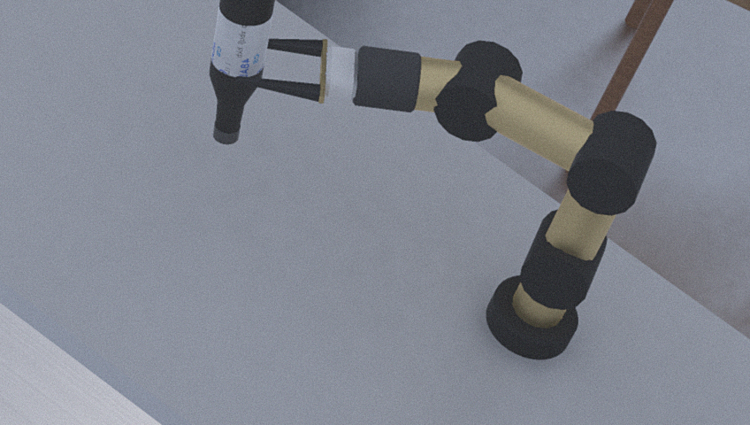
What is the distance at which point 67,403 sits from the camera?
8.684 ft

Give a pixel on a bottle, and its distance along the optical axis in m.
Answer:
(237,59), 3.414 m

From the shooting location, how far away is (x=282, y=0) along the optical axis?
186.04 inches

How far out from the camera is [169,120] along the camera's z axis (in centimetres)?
361.6

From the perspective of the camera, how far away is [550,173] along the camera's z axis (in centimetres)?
465.6

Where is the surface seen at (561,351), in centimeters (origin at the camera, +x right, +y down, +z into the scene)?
(21.4, 16.0, 355.2)

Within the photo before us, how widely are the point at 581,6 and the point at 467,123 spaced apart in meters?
1.51

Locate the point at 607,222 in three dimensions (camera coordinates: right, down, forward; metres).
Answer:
(0.257, 0.011, 3.408)

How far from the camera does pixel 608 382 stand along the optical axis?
11.662 feet

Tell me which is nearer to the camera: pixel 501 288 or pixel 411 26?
pixel 501 288

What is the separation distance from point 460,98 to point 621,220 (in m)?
1.24

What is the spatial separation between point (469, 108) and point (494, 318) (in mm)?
257

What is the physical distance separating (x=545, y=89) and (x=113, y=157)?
4.446 ft

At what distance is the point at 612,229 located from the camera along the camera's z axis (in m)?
4.62

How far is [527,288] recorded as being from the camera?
3.48m

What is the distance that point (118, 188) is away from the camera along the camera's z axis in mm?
3520

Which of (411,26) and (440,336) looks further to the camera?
(411,26)
